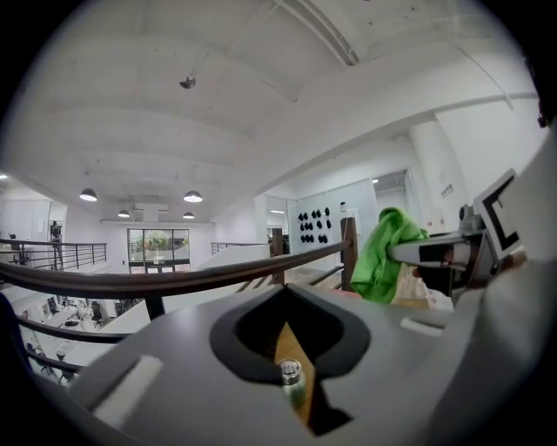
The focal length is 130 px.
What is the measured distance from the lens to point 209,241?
532.8 cm

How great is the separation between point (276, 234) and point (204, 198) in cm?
433.0

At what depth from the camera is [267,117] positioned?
7.767 ft

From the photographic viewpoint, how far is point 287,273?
3603 millimetres

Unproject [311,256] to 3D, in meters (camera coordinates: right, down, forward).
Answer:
(0.198, 0.230, 0.827)

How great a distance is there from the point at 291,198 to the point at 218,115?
3055 millimetres

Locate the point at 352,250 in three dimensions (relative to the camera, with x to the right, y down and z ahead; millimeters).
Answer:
(803, 324, 1335)

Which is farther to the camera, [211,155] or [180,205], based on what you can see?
[180,205]

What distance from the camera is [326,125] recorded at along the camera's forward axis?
1.507 meters

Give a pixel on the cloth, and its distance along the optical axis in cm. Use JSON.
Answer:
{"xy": [381, 253], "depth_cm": 14.7}

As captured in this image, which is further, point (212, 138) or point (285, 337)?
point (212, 138)

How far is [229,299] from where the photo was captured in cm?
7.7

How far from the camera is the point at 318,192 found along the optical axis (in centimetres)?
375.8

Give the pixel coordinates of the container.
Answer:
[291, 383]

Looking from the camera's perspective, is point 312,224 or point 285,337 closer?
point 285,337

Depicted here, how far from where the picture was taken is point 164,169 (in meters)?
3.020

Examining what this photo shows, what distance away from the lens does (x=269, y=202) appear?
12.757 feet

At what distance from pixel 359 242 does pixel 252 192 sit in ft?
9.458

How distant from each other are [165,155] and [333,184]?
468.5cm
